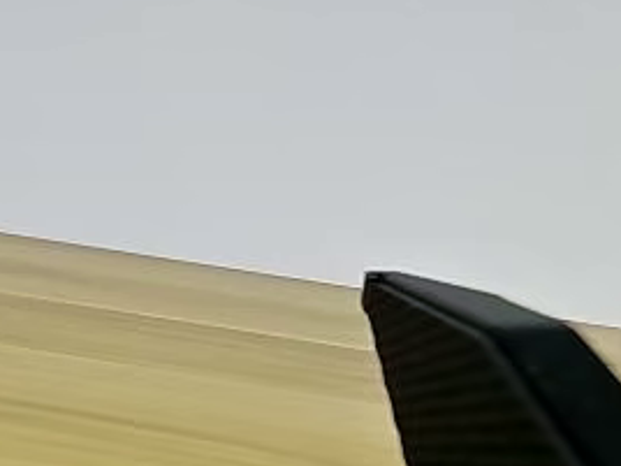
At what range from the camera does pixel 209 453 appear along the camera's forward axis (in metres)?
0.322

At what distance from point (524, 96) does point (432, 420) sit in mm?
617

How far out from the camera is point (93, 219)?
652 millimetres

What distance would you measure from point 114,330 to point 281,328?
13.9 centimetres

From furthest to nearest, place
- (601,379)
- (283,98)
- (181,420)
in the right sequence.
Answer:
(283,98) → (181,420) → (601,379)

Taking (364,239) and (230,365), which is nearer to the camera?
(230,365)

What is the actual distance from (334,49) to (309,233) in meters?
0.168

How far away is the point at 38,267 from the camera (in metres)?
0.565

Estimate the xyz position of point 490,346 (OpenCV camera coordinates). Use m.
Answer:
(0.017, 0.011, 0.076)

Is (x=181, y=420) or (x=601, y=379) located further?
(x=181, y=420)

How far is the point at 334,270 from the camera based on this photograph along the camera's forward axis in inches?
27.38

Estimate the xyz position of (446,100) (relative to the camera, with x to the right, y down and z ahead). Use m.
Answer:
(0.114, -0.116, 0.658)

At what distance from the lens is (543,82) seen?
66.6cm

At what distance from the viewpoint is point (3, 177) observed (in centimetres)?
61.1

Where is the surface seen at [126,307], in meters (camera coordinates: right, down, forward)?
(-0.136, 0.056, 0.513)

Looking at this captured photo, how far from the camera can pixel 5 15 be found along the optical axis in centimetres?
57.7

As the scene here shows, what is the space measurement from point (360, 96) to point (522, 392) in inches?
23.25

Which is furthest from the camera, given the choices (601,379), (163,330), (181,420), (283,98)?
(283,98)

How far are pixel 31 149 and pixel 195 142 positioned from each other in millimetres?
153

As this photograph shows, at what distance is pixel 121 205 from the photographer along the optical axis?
0.646 meters

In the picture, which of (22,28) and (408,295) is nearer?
(408,295)

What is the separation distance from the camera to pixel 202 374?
1.342 feet

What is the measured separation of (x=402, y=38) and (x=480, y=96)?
86mm
